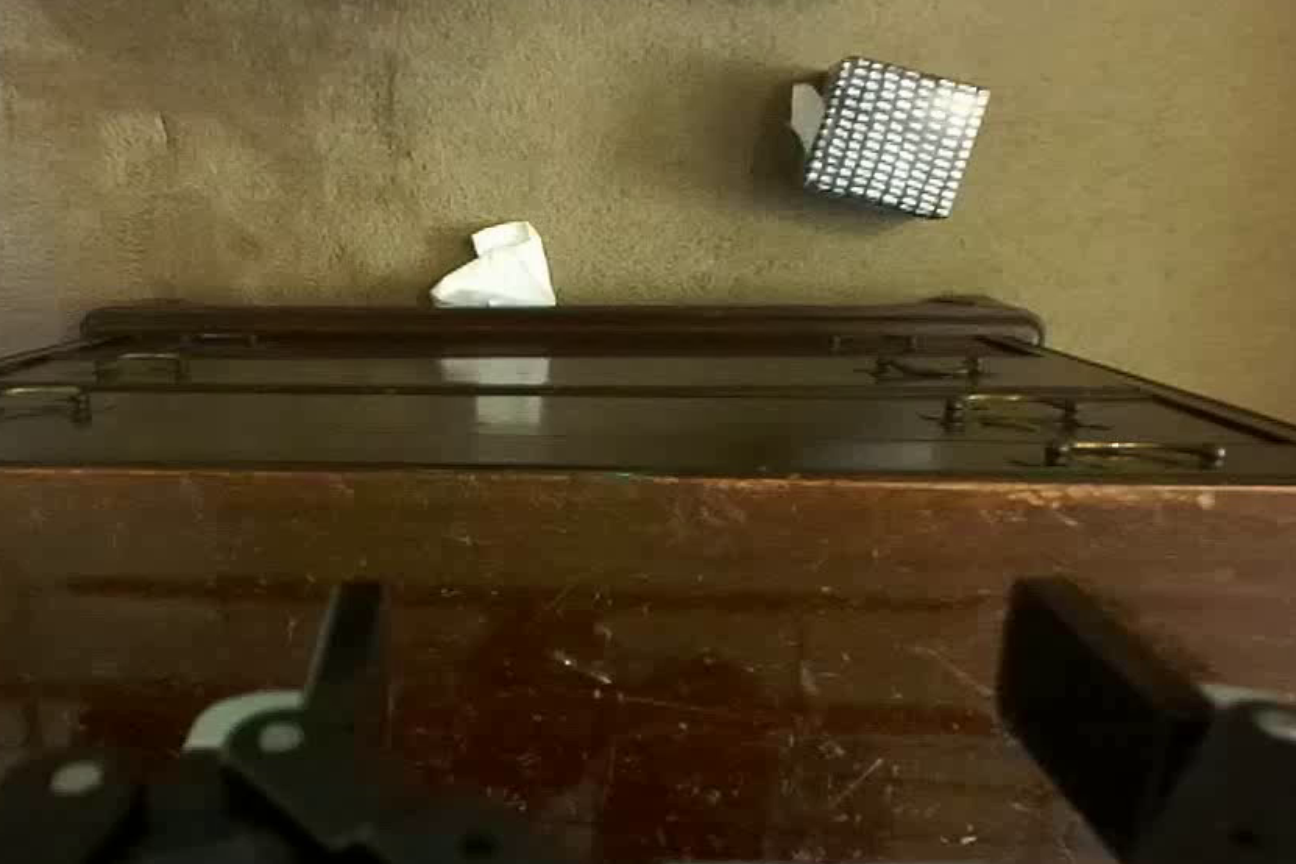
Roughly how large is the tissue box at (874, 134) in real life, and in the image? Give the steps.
True size ≈ 17.2 cm
Edges: (790, 114), (970, 158)
Apparent size = √((970 - 790)² + (158 - 114)²) = 185 px
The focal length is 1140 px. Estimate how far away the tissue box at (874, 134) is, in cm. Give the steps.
Distance = focal length · true size / apparent size = 1140 · 17.2 / 185 = 106.0 cm
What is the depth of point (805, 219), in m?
1.19
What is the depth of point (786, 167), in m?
1.18
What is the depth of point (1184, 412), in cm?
64.0
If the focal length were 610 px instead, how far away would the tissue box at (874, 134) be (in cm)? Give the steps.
Distance = focal length · true size / apparent size = 610 · 17.2 / 185 = 56.7 cm
